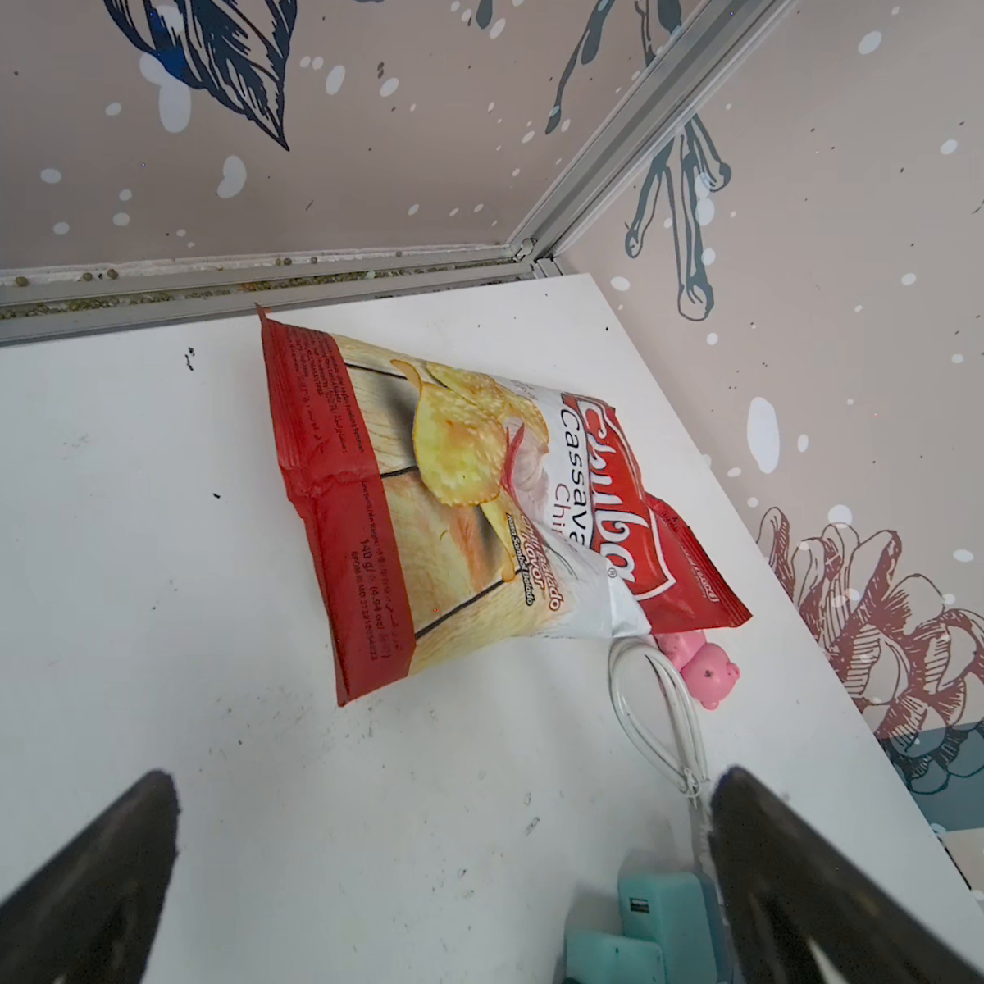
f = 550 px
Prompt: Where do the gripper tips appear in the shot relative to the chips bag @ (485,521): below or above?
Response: below

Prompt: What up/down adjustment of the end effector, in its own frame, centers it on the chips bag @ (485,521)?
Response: down: 4cm

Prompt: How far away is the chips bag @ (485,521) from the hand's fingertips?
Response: approx. 16cm

